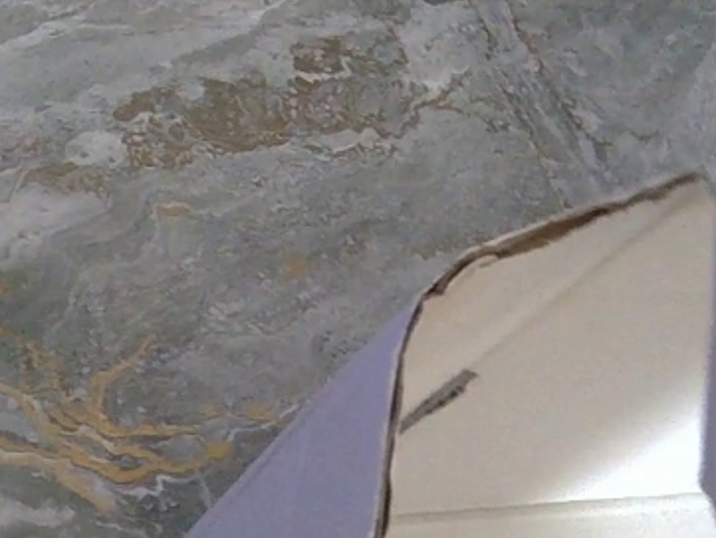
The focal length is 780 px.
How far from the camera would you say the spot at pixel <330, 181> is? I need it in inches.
In this image, the depth of the spot at pixel <330, 181> is roughly 10.1 inches.
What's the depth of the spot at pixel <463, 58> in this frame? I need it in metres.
The depth of the spot at pixel <463, 58> is 0.313 metres.
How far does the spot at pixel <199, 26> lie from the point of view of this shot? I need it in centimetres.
In this image, the depth of the spot at pixel <199, 26> is roughly 25.8 centimetres.
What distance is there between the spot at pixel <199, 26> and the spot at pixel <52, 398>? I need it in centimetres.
The distance of the spot at pixel <199, 26> from the spot at pixel <52, 398> is about 13.5 centimetres.
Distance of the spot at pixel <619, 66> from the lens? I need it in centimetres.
From the lens, the spot at pixel <619, 66> is about 36.0 centimetres away.
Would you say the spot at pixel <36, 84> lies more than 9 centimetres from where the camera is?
yes
